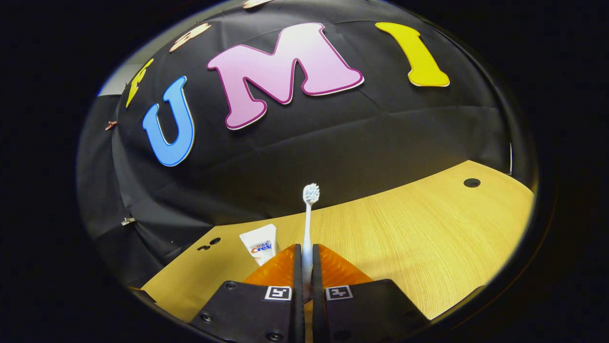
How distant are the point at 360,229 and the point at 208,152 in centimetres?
45.9

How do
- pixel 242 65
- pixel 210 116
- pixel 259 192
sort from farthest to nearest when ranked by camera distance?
pixel 259 192 > pixel 210 116 > pixel 242 65

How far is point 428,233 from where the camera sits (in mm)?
185

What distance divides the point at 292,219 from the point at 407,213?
31.9cm

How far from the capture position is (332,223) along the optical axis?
355mm

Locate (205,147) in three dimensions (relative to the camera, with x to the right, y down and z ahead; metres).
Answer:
(-0.290, -0.081, 0.381)

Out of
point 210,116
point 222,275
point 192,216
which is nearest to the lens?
point 222,275

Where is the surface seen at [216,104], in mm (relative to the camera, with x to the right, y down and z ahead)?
(-233, -206, 329)

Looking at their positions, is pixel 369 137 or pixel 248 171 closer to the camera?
pixel 369 137

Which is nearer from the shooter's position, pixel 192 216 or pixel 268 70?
pixel 268 70

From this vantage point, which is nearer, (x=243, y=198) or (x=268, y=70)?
(x=268, y=70)

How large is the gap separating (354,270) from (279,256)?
0.205ft

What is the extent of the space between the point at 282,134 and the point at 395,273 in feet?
1.252

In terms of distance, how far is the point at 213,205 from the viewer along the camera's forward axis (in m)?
0.492

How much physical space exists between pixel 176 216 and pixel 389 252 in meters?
0.835

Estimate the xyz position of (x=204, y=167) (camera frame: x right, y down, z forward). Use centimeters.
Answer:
(-31.0, -1.8, 41.0)

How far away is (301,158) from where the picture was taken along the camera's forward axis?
0.378 metres

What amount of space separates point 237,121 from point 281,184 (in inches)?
8.86

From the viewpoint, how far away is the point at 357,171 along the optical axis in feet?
1.241

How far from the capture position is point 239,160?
0.394 metres

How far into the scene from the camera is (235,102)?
1.062 feet

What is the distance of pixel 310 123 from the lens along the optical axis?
0.336 metres

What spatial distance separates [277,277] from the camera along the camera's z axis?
0.079 m
